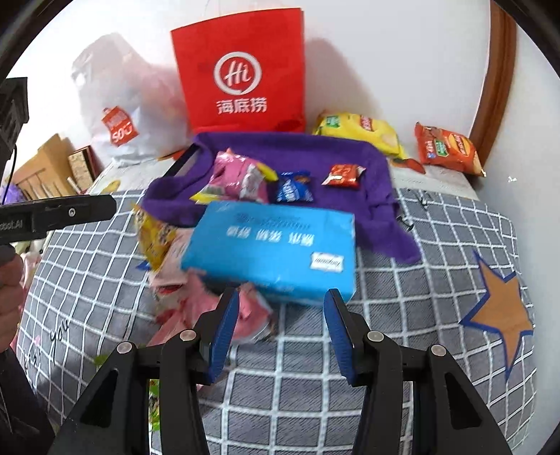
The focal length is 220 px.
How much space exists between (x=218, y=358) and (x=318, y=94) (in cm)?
51.3

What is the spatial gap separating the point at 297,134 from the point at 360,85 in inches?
8.34

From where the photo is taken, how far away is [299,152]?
1.260ft

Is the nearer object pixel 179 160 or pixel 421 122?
pixel 179 160

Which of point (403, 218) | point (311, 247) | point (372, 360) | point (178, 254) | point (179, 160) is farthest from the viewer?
point (179, 160)

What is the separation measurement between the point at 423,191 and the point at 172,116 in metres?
0.495

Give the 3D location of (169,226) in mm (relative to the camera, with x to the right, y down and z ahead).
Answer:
(-138, -3, 253)

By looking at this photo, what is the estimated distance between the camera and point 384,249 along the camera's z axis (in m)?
0.241

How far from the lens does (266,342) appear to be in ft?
0.615

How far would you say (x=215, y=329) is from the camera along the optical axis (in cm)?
7.8

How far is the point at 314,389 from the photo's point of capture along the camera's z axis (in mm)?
153

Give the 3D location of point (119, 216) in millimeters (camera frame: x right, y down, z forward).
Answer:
(-275, -23, 305)

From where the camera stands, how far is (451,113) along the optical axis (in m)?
0.376

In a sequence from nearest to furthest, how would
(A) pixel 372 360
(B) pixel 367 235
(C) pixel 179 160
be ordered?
(A) pixel 372 360 → (B) pixel 367 235 → (C) pixel 179 160

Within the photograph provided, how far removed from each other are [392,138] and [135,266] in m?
0.497

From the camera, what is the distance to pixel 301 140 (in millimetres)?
378

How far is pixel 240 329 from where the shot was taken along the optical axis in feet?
0.513

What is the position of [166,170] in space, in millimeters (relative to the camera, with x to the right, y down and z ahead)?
(-226, -116, 390)

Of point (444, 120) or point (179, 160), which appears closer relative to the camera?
point (179, 160)

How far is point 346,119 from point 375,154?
113 mm

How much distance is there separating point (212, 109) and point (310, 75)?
0.224 meters

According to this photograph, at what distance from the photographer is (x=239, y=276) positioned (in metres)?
0.177

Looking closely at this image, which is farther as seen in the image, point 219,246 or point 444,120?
point 444,120
